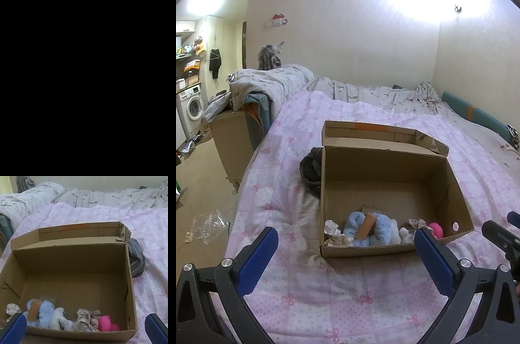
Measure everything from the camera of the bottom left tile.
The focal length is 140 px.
- the spot at (42, 192) or the dark garment at (135, 257) nearer to camera
- Going with the dark garment at (135, 257).
- please estimate depth for the spot at (146, 252)
Give it in mm.
- 450 millimeters from the camera.
- How far does the spot at (39, 333) lie from the point of view of this shot, in mm?
- Close to 230 millimeters.
- Between the spot at (124, 314) and the spot at (150, 278), which is nearer the lens?
- It looks like the spot at (124, 314) is nearer.
- What distance is there between the dark garment at (135, 257) and the spot at (39, 333), in mm?
- 290 millimeters
- Quick check: how far is the spot at (146, 252) from the spot at (124, 314), in mm?
- Around 250 millimeters, point to point.
